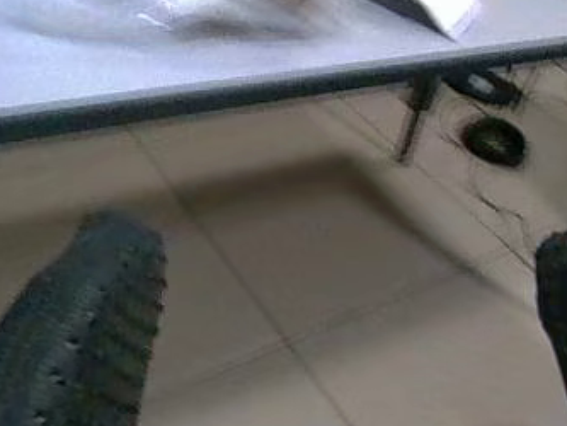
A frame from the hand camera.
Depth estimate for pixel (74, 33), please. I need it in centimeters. 30.6 cm
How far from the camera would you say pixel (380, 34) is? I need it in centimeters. 37.2 cm
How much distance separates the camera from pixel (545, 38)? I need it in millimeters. 419 mm
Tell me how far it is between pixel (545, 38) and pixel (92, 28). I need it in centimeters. 27.2 cm
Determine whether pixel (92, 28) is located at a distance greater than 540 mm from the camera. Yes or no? no
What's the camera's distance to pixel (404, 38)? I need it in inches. 14.8 in
